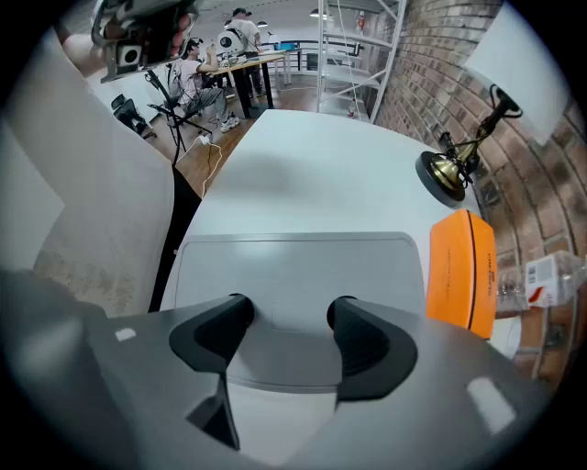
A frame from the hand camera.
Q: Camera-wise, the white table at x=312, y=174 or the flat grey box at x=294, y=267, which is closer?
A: The flat grey box is nearer.
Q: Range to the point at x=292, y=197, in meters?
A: It's 0.185 m away.
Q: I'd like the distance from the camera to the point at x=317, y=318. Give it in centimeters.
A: Maybe 10.6 cm.
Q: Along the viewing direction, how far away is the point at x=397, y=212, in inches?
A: Roughly 6.9 in from the viewpoint.
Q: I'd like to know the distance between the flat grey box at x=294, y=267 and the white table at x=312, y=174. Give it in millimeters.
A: Roughly 146 mm in a straight line.
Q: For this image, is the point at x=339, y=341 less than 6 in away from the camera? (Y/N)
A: Y
